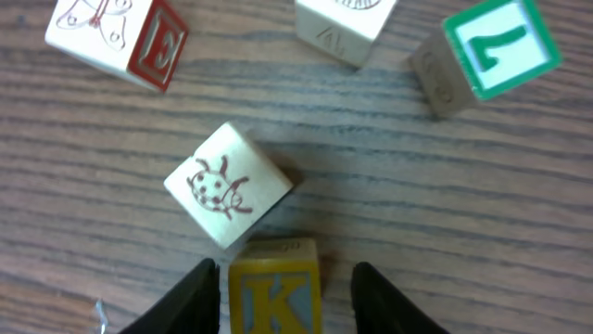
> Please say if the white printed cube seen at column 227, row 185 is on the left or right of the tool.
left
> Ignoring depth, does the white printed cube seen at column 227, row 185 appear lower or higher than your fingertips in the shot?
higher
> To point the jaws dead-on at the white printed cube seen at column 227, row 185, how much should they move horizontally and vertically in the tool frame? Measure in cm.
2.1 centimetres left and 2.5 centimetres up
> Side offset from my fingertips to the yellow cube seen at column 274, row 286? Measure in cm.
0.6 centimetres left
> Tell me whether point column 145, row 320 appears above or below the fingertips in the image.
below
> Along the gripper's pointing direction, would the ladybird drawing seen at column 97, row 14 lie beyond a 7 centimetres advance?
nope
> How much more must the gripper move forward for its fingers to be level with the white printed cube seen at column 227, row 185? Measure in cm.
~1.4 centimetres
